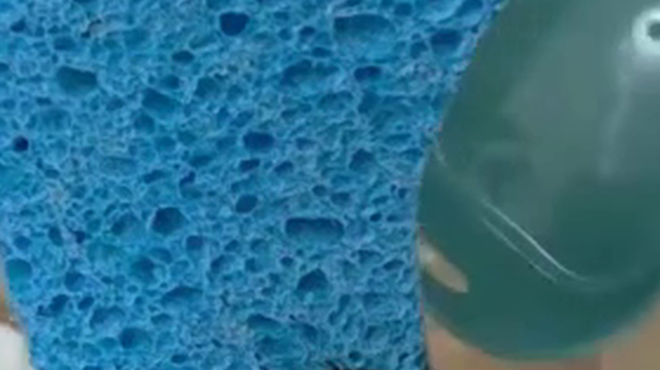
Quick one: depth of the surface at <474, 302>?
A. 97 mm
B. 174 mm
B.
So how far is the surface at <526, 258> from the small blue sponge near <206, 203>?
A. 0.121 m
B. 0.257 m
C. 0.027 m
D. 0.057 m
A.
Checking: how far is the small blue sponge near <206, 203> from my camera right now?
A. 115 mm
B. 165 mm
A.
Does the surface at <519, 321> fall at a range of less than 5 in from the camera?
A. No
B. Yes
A.
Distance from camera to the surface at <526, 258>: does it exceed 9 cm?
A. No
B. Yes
B.
